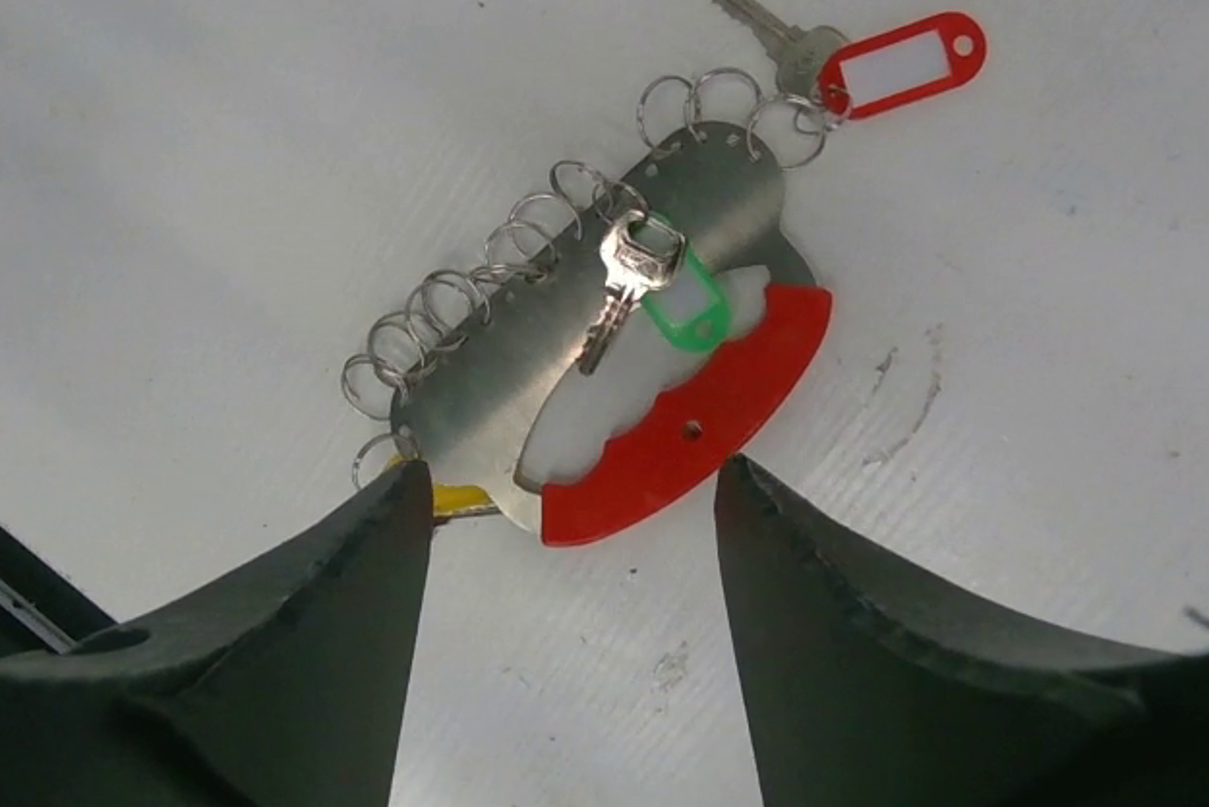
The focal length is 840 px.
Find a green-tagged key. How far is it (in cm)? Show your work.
Position in the image: (689, 308)
Edges: (671, 285), (719, 345)
Apparent size = √((719 - 671)² + (345 - 285)²) = 77 px
Real size ≈ 2.4 cm
Depth = focal length · real size / apparent size = 840 · 2.4 / 77 = 26.2 cm
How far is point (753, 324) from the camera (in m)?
0.260
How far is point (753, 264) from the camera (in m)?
0.259
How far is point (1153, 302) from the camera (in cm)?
24.1
